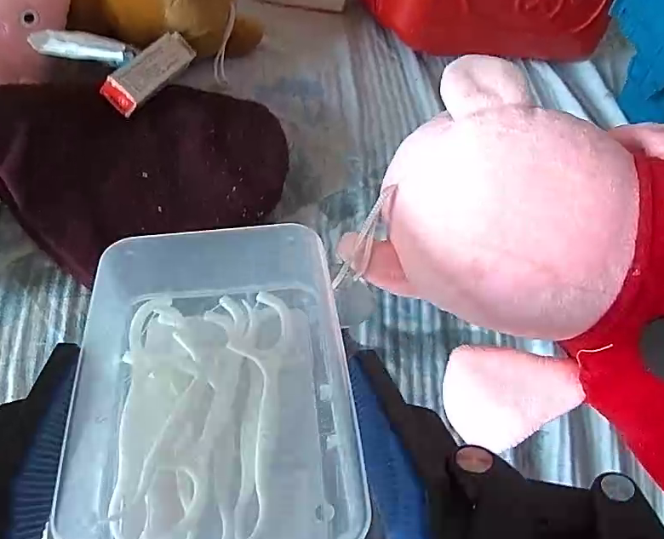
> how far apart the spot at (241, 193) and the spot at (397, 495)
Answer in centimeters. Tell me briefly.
The distance separating the spot at (241, 193) and the spot at (397, 495) is roughly 25.5cm.
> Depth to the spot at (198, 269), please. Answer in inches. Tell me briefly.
From the viewpoint of this photo, the spot at (198, 269) is 5.0in away.
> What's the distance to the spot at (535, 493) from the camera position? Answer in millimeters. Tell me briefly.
The spot at (535, 493) appears at a camera distance of 77mm.
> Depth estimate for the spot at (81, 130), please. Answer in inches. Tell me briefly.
In this image, the depth of the spot at (81, 130) is roughly 11.5in.
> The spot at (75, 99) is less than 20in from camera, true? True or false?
True
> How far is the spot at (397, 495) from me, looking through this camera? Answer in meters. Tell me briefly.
The spot at (397, 495) lies at roughly 0.083m from the camera.
